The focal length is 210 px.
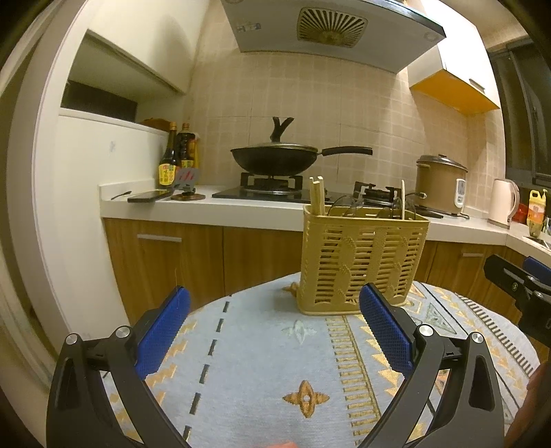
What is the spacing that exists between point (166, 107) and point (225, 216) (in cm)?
89.9

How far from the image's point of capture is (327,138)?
0.956 m

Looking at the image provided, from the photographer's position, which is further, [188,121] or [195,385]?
[188,121]

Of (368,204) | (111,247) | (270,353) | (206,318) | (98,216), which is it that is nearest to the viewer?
(270,353)

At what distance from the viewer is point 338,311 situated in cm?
28.0

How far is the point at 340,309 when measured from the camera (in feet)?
0.917

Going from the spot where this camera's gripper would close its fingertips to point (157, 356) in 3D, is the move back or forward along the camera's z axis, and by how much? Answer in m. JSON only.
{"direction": "back", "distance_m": 0.064}

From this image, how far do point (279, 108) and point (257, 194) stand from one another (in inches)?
23.08

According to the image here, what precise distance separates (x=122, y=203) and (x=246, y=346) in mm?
488

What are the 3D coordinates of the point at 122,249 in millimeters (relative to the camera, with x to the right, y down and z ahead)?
(-451, 61, 504)

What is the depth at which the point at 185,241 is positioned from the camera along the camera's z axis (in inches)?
19.29

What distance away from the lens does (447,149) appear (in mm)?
920

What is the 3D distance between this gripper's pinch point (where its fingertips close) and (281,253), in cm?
36.1

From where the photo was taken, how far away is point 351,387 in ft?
0.525

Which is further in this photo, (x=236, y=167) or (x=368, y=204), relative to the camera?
(x=236, y=167)

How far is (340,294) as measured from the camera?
273mm

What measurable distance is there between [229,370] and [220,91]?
113.9cm

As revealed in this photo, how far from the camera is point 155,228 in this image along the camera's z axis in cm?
48.0

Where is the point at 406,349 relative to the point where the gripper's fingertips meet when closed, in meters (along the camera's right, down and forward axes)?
(0.048, 0.010, -0.073)

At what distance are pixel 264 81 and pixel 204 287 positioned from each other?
0.979 metres

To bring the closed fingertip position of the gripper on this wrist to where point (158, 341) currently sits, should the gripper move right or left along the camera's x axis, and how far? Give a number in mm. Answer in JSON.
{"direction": "left", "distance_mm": 49}

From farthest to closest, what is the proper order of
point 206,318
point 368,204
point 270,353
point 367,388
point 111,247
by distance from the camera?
point 368,204 → point 111,247 → point 206,318 → point 270,353 → point 367,388

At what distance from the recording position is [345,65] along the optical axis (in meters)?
0.843

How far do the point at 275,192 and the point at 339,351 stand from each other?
1.742 ft

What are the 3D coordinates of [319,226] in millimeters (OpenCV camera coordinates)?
(51, -2, 246)

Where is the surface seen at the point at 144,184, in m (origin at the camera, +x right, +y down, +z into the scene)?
(-0.492, -0.166, 0.681)
